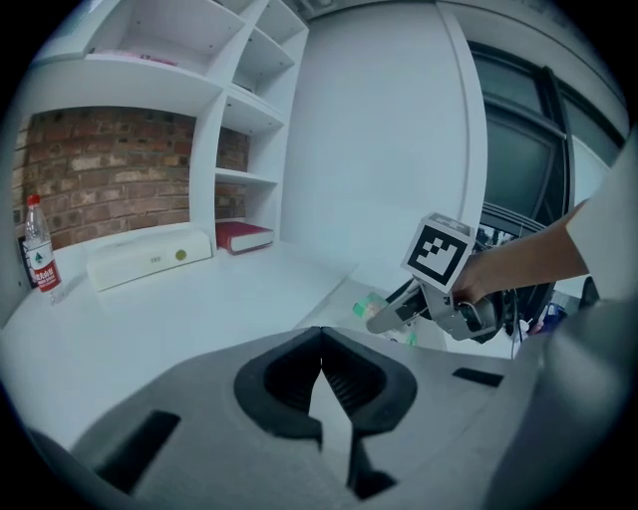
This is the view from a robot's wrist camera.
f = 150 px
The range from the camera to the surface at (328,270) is 0.421 metres.
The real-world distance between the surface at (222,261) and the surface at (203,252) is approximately 0.062 metres.
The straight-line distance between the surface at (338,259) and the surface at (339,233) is 0.366 metres.
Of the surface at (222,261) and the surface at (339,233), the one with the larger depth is the surface at (339,233).
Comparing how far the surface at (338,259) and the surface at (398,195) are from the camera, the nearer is the surface at (338,259).
